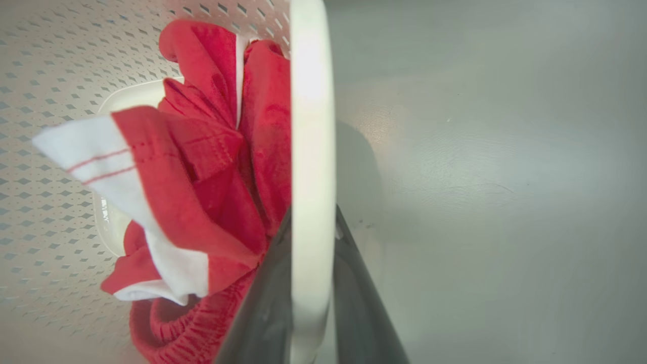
In this image, the depth of point 548,300 is roughly 16.2 centimeters.
From where the picture was taken, point 547,135 is about 15.7 centimeters away.
Point 593,263 has a depth from the camera of 15.5 centimeters.
